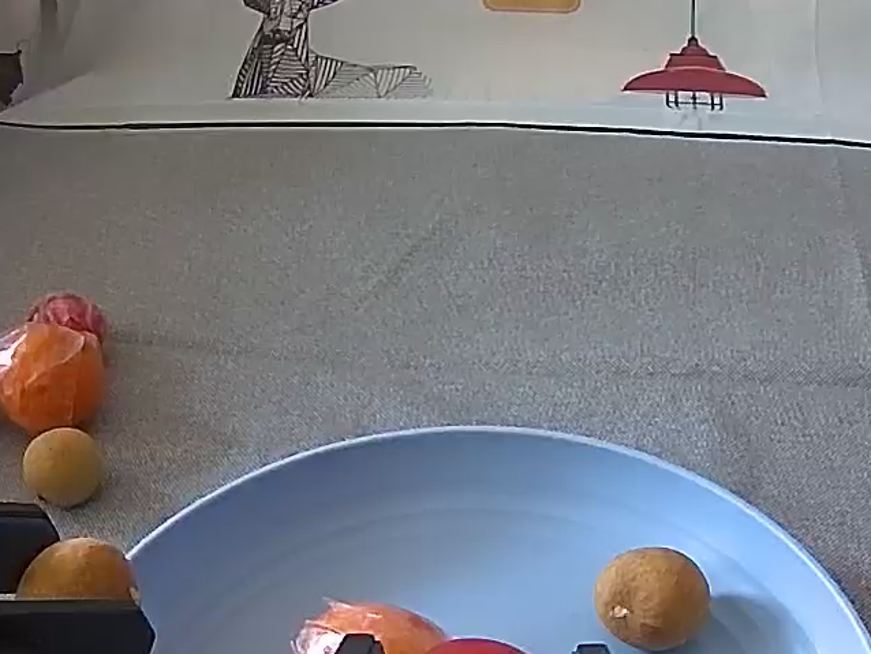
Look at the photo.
Q1. Consider the yellow fruit at (81, 565). Is the blue plate at (483, 529) to its right or its left in the image?
A1. right

Q2. Quick one: the small yellow-brown fruit at (650, 595) wider than 1 centimetre? Write 1 for yes and 0 for no.
A2. 1

Q3. Measured from the camera, is the yellow fruit at (81, 565) farther or closer than the blue plate at (483, 529)?
A3. closer

Q4. right or left: where does the small yellow-brown fruit at (650, 595) have to go to get to the yellow fruit at (81, 565)?
A4. left

